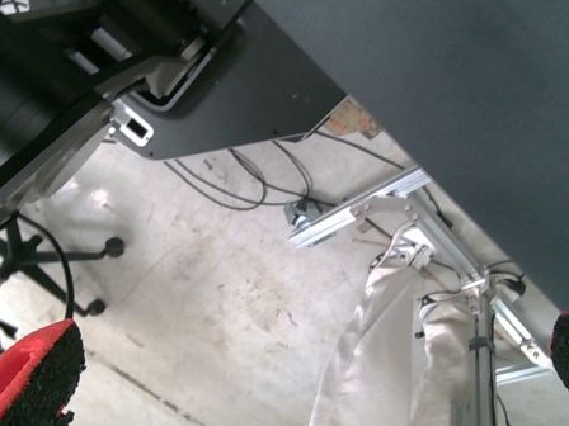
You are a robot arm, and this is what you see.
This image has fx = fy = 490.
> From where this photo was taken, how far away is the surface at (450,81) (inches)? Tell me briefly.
The surface at (450,81) has a depth from the camera of 6.6 inches.
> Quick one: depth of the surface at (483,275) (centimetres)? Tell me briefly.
In this image, the depth of the surface at (483,275) is roughly 124.4 centimetres.
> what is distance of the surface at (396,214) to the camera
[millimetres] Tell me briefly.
The surface at (396,214) lies at roughly 1375 millimetres from the camera.
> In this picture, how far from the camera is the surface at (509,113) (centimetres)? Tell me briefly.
The surface at (509,113) has a depth from the camera of 16.8 centimetres.
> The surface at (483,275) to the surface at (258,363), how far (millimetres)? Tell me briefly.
The straight-line distance between the surface at (483,275) and the surface at (258,363) is 1139 millimetres.
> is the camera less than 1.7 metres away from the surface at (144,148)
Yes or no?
yes
